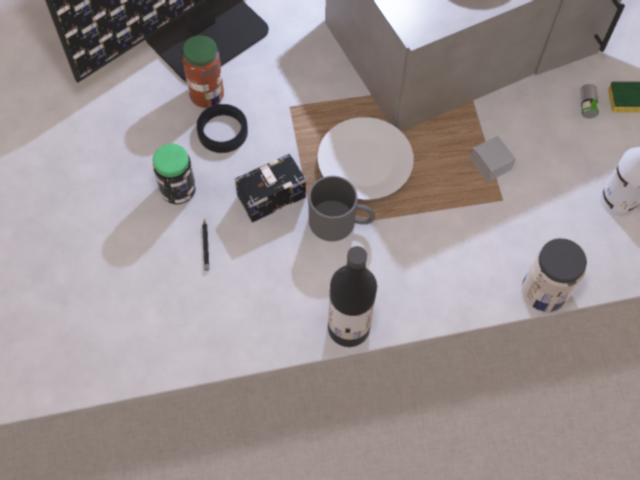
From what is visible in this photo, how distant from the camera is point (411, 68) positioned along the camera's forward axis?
5.395 feet

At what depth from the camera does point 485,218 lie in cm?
174.7

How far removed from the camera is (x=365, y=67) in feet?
6.008

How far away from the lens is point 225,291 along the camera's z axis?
167.4 centimetres

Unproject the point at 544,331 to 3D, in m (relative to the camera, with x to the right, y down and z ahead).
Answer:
(0.594, 0.242, 2.442)

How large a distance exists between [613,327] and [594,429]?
288mm

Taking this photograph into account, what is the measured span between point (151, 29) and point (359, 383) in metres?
1.063

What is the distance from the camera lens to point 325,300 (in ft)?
5.474

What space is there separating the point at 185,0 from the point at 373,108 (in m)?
0.424

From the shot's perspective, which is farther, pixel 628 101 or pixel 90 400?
pixel 628 101

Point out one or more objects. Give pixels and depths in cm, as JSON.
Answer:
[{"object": "pencil", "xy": [205, 246], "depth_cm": 170.3}, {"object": "box", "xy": [271, 187], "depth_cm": 168.9}]

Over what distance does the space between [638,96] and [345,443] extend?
3.548 feet

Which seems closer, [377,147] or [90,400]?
[90,400]

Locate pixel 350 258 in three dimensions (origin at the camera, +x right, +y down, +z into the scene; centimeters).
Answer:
(4.5, 2.8, 137.4)

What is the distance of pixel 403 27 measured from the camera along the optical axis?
1617mm

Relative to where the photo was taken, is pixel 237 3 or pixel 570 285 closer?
pixel 570 285

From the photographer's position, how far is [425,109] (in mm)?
1800

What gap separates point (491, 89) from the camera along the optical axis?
186.2 centimetres
